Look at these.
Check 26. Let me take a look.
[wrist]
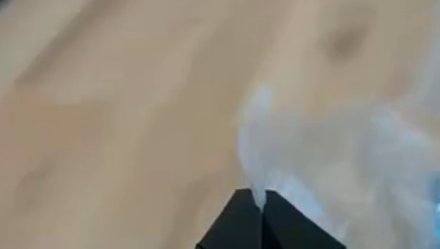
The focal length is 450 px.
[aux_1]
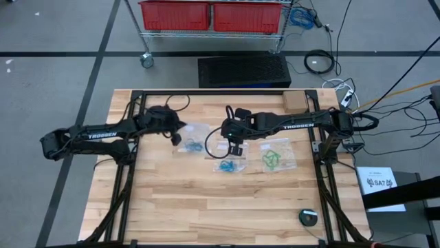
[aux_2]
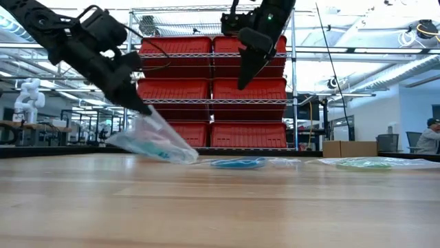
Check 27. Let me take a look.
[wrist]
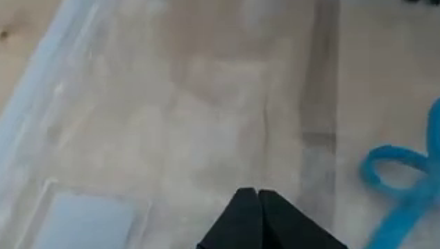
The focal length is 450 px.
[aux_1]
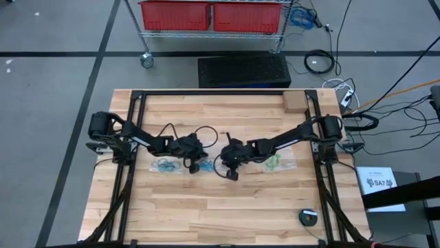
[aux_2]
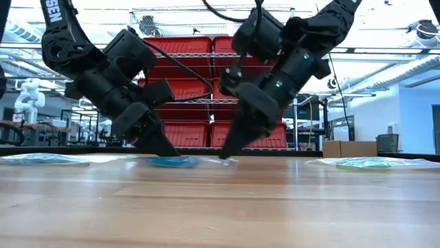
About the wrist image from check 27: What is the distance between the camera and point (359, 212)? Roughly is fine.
110 millimetres
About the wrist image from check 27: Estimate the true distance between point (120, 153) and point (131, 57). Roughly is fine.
31 millimetres
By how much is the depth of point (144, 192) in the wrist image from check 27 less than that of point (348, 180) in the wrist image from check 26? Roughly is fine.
122 millimetres
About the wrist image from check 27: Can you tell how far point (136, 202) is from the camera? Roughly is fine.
107 millimetres
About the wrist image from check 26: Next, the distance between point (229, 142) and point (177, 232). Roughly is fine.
59 millimetres
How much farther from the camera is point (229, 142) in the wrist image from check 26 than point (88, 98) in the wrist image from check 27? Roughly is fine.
123 millimetres
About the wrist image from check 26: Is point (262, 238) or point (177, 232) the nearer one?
point (262, 238)
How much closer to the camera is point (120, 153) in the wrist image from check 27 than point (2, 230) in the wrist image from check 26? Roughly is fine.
97 millimetres
